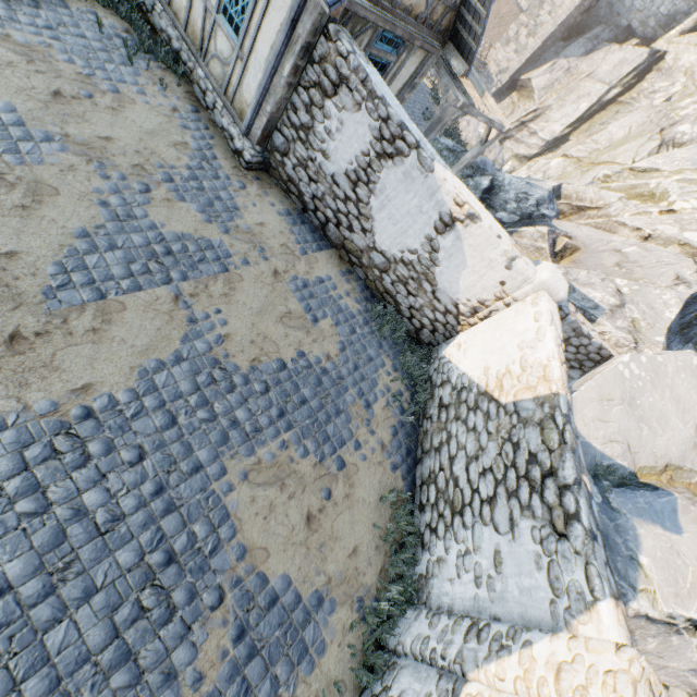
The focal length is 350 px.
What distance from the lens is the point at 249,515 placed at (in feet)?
15.9

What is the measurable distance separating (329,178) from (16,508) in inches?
280

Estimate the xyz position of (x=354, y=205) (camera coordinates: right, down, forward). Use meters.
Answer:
(0.13, -3.06, 7.44)

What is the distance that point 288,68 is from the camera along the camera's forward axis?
6316 mm

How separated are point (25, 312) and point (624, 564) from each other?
808 cm

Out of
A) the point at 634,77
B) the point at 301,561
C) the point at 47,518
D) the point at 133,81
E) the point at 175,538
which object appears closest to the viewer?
the point at 47,518

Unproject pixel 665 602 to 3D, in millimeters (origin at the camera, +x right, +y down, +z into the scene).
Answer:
(3642, 2917, 3998)

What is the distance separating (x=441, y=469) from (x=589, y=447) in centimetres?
247

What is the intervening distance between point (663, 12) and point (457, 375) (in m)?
38.4

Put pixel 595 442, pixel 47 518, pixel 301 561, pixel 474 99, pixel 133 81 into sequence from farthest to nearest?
pixel 474 99 → pixel 133 81 → pixel 595 442 → pixel 301 561 → pixel 47 518

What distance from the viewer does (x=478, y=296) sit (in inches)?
284

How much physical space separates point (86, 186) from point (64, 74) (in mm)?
2425

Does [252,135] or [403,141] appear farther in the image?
[252,135]

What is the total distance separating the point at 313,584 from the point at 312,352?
12.1 feet

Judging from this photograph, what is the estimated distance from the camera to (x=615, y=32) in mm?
27922

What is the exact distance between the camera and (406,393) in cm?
769

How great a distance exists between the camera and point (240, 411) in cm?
536

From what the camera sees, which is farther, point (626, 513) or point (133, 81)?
point (133, 81)

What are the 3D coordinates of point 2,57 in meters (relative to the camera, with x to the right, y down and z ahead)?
(-5.44, -4.58, 5.48)

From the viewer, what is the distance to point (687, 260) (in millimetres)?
10492

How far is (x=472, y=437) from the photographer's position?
6.21 metres

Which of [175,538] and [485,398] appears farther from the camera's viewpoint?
[485,398]

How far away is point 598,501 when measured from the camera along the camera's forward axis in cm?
520
